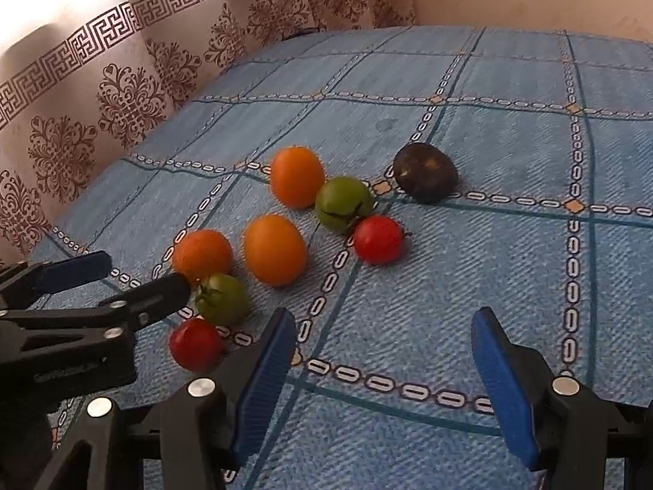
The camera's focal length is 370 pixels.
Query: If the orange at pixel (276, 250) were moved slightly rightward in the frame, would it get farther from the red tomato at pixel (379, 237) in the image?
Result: no
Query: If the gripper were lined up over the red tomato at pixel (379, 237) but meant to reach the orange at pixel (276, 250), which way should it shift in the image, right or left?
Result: left
